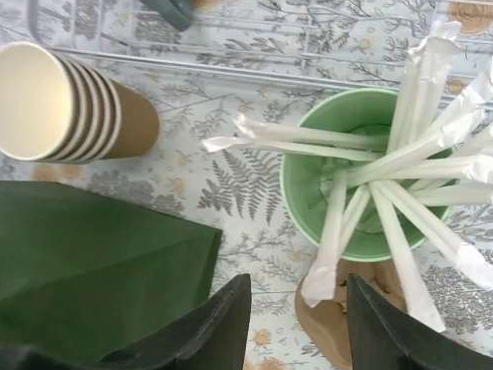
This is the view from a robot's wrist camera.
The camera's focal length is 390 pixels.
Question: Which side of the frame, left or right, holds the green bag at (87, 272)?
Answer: Left

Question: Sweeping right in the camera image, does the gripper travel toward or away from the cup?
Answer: Away from

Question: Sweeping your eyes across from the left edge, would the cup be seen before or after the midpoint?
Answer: Before

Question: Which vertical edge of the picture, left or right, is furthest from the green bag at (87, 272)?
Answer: Right

